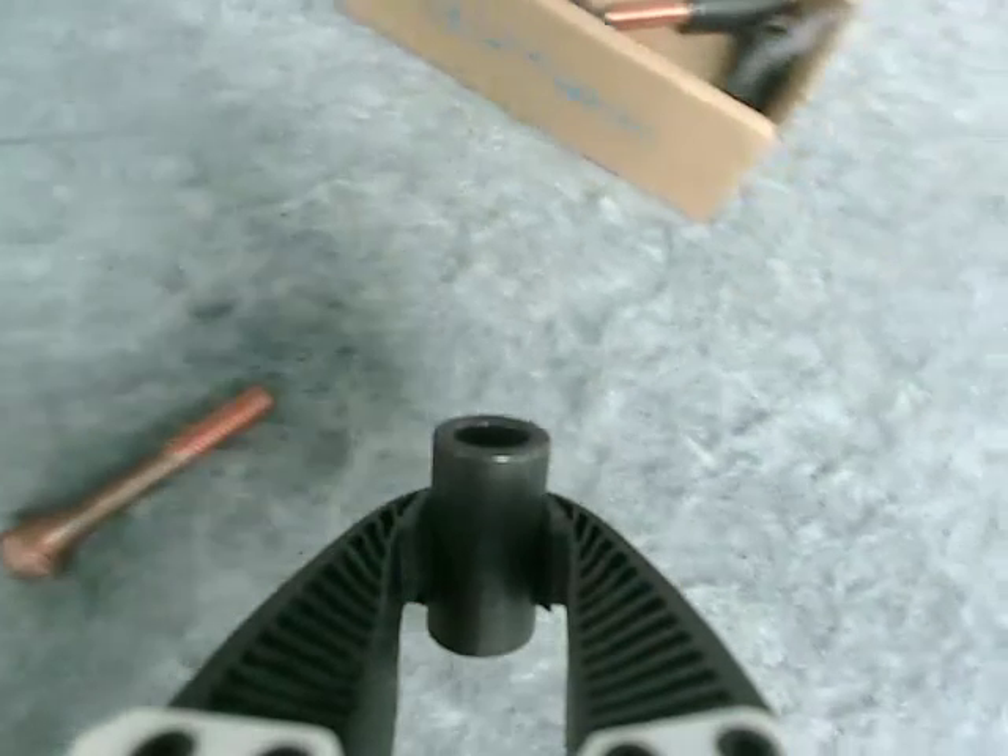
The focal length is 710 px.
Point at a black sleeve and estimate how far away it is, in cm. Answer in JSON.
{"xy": [489, 522], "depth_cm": 11.1}
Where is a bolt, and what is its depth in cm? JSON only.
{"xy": [134, 479], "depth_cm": 19.0}
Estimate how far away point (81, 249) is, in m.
0.214
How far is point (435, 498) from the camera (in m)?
0.117
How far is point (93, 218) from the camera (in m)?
0.218
